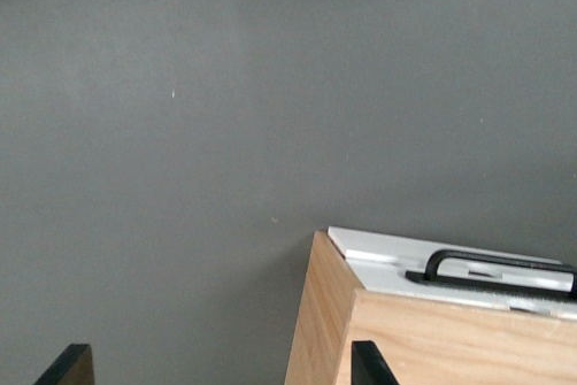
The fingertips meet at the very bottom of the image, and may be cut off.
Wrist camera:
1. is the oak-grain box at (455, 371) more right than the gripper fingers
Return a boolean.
true
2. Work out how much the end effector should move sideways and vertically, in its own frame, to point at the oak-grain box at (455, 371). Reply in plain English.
Go 19.7 centimeters to the right and 11.2 centimeters down.
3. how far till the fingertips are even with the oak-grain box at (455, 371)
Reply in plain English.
Around 23.2 centimeters to go.
